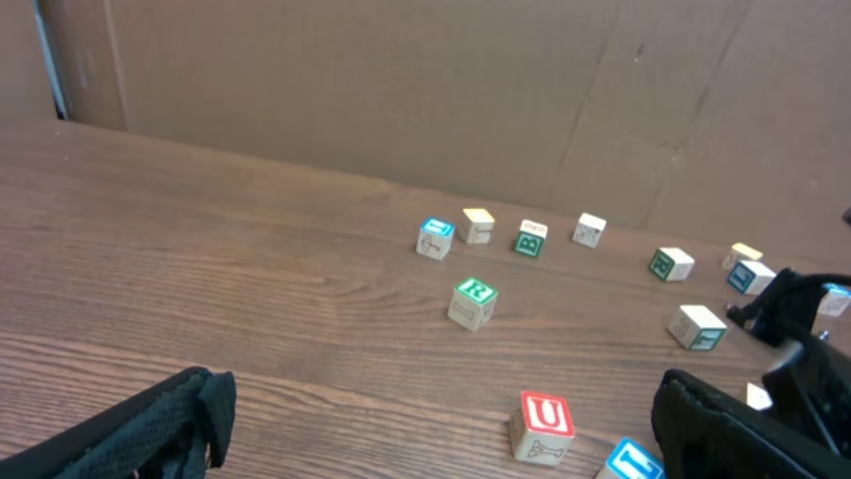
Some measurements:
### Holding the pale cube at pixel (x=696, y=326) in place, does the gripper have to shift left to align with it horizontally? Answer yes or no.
No.

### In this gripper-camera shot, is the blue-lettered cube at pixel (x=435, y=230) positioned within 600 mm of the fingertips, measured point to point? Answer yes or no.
Yes.

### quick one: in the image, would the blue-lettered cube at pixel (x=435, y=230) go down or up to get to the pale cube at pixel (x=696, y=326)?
Down.

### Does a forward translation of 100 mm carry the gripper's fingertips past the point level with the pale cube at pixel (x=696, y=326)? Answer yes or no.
No.

